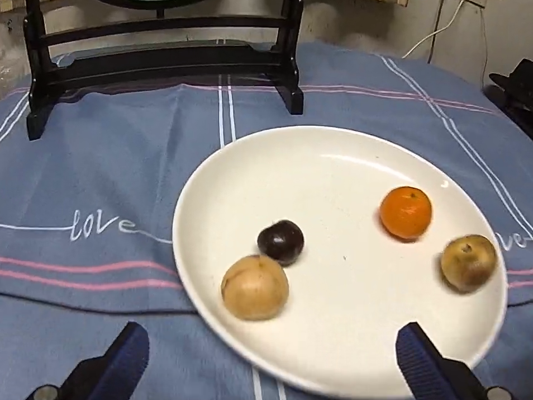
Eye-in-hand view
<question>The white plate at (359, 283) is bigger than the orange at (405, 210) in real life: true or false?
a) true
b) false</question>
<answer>a) true</answer>
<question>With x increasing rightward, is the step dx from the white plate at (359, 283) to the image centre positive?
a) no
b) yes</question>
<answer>a) no</answer>
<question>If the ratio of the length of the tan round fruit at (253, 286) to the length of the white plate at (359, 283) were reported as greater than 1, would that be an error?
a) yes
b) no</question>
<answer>a) yes</answer>
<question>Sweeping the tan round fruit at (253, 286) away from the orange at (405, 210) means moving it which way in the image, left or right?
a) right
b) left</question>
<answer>b) left</answer>
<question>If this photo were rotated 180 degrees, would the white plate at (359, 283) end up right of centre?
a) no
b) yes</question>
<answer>a) no</answer>
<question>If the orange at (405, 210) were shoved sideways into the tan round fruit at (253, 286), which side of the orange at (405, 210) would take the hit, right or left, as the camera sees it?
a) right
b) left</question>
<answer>b) left</answer>
